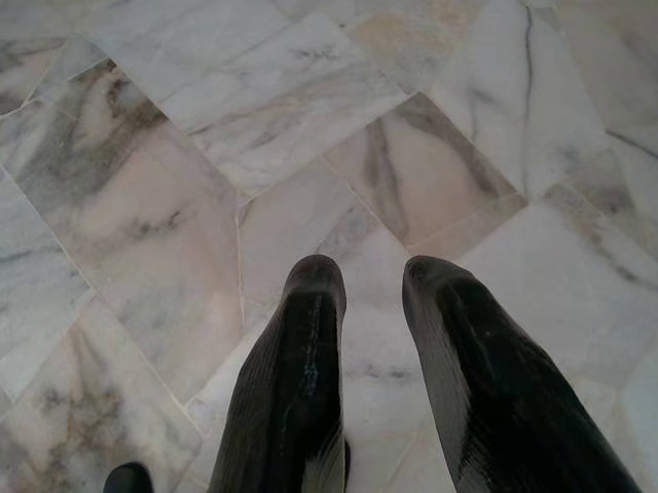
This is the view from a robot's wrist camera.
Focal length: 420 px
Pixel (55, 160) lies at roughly 88 cm from the camera.
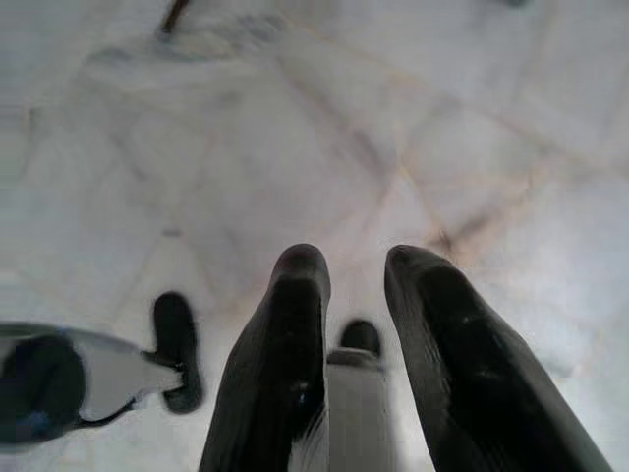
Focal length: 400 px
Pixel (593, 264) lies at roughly 61 cm from the camera.
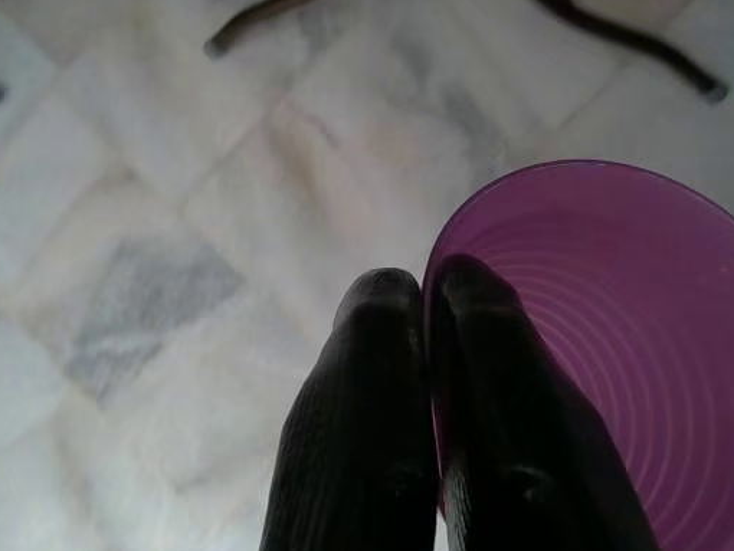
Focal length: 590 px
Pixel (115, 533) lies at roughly 75 cm from the camera.
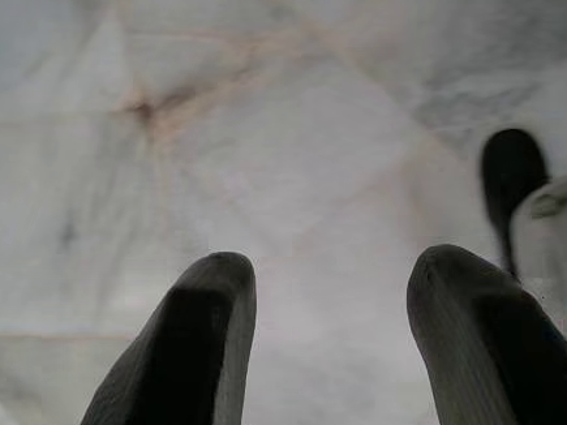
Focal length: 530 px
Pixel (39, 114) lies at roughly 82 cm from the camera.
